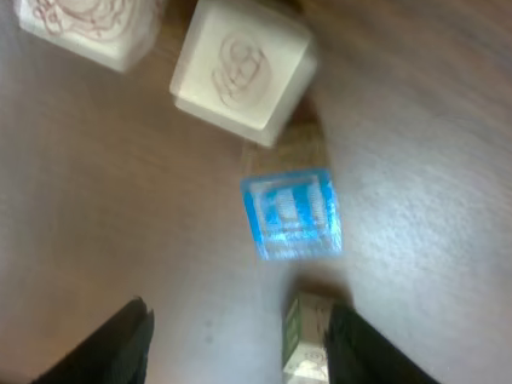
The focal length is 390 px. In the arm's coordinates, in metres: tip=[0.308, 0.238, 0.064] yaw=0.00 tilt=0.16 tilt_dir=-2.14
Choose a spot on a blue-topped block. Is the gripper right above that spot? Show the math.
Blue-topped block: pixel (292, 207)
Where the gripper would land: (247, 216)
Offset right in the image ≈ 0.015 m
Offset up in the image ≈ 0.005 m
Image right, in the arm's axes = (cos(yaw), sin(yaw)) = (cos(0.00), sin(0.00)) = (1.000, 0.000)
Image up, in the arm's axes = (-sin(yaw), cos(yaw)) = (0.000, 1.000)
Move = offset right × image right + offset up × image up = 0.015 × (1.000, 0.000) + 0.005 × (0.000, 1.000) = (0.015, 0.005) m
Target = tip + move = (0.308, 0.238) + (0.015, 0.005) = (0.323, 0.243) m
Distance to move = √(0.015² + 0.005²) = 0.016 m
Lined up (within 0.02 m)? 0.016 < 0.02, so yes
